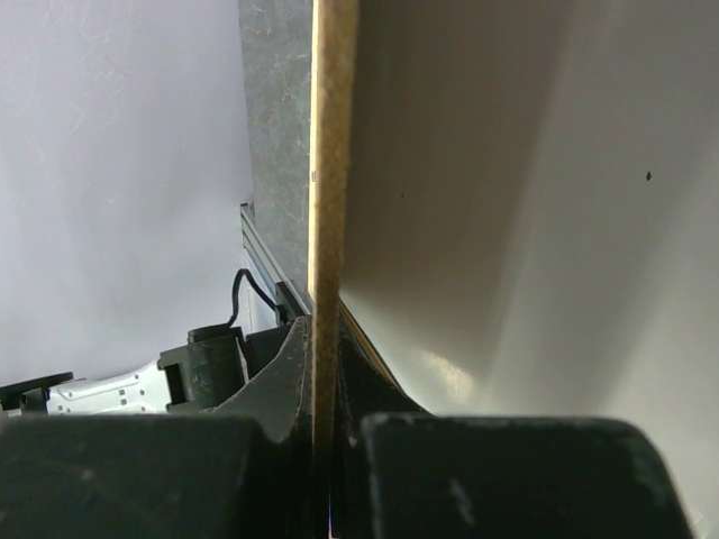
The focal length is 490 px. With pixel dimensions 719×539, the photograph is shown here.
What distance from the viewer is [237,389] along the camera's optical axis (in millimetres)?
476

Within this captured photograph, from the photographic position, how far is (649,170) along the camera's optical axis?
154mm

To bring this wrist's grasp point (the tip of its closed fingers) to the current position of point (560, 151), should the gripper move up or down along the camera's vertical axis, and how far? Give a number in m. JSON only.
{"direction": "up", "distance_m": 0.061}

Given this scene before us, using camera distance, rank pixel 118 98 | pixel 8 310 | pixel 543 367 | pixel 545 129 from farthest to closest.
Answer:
pixel 8 310 → pixel 118 98 → pixel 543 367 → pixel 545 129

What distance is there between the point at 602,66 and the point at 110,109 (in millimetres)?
625

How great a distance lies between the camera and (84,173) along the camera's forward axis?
63.7 cm

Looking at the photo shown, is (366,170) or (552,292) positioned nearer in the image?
(552,292)

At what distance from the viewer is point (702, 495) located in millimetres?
161

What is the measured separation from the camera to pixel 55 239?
662 millimetres

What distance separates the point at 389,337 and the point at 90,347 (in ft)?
2.05

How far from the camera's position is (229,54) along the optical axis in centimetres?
64.3

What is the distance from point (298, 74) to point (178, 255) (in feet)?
1.43

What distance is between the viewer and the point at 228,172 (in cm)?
72.5

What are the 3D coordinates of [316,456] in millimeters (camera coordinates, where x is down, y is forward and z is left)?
(32, 82, 7)

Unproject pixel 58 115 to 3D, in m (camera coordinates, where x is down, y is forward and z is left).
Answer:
(-0.197, 0.591, 0.383)

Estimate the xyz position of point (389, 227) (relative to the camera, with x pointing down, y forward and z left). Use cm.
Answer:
(-2.7, 31.8, -1.9)

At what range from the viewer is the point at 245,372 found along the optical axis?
19.25 inches

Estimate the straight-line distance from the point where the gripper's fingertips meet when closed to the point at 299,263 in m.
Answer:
0.39

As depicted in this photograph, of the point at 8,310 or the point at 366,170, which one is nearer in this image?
the point at 366,170

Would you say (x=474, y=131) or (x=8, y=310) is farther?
(x=8, y=310)

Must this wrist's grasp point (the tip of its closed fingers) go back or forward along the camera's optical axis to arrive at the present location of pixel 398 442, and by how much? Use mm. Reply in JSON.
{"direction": "back", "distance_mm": 116}

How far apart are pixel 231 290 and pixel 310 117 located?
422 millimetres

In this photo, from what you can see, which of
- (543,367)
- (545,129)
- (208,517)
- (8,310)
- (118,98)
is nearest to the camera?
(208,517)

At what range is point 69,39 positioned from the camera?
0.56 m

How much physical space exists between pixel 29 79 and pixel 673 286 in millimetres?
683

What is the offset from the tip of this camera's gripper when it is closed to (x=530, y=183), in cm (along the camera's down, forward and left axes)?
(-5.2, 5.0, -8.0)

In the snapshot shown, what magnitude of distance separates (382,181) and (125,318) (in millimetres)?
618
